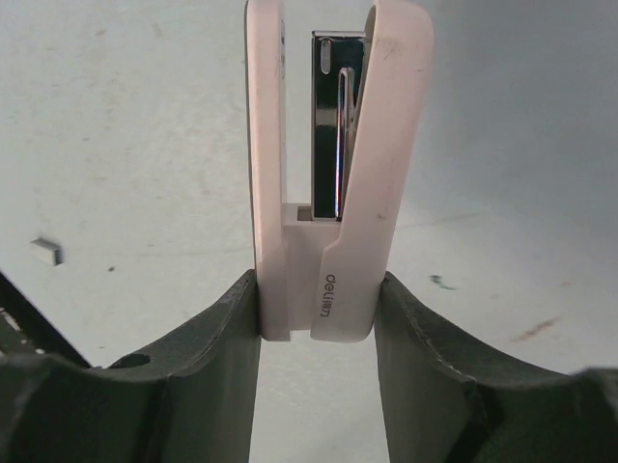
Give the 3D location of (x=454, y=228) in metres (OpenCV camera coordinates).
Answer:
(0.065, -0.002, 0.183)

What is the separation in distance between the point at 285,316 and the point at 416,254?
0.088 metres

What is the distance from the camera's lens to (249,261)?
0.767ft

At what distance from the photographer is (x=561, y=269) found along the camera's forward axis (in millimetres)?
170

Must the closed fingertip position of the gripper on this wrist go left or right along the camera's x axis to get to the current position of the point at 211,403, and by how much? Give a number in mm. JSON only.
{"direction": "left", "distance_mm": 22}

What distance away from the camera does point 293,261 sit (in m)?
0.124

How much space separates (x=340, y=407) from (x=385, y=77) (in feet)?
0.646

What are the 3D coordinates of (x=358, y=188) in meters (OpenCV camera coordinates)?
(0.014, -0.012, 0.114)

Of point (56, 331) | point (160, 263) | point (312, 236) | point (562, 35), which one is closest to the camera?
point (312, 236)

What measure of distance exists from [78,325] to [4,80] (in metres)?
0.174

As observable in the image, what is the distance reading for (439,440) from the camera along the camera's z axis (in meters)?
0.069

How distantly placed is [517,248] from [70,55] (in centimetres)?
25.7

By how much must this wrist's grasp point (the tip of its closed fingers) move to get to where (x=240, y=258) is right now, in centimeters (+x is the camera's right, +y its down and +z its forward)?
(-4.2, -0.2, 8.6)

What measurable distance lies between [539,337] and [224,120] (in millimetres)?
182

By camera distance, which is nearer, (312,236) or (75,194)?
(312,236)

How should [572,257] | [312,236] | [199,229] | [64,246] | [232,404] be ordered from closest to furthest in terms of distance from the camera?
[232,404] < [312,236] < [572,257] < [199,229] < [64,246]

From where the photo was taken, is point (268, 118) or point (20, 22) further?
point (20, 22)

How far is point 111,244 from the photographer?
0.274 metres

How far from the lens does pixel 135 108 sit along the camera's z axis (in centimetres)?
23.2

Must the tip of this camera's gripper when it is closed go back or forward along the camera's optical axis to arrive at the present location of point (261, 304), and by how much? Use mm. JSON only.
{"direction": "back", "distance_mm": 21}

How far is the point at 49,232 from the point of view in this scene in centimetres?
29.5

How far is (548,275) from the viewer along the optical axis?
0.569 ft

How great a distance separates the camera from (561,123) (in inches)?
6.09

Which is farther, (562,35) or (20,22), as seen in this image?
(20,22)

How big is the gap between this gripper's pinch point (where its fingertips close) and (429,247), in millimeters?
67

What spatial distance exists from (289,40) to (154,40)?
7.6cm

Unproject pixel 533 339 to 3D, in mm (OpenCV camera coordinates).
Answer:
(102, 49, 184)
